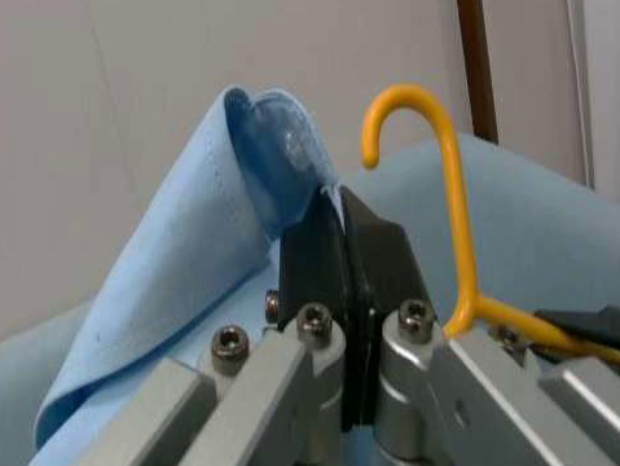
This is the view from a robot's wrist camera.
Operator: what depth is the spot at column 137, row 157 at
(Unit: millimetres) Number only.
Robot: 604
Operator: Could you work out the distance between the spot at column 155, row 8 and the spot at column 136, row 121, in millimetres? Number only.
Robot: 131
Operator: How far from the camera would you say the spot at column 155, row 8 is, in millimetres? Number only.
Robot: 610
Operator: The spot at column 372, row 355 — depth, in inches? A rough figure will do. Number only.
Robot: 4
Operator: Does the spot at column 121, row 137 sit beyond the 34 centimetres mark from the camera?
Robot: yes
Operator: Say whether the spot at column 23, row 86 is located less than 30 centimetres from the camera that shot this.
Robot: no
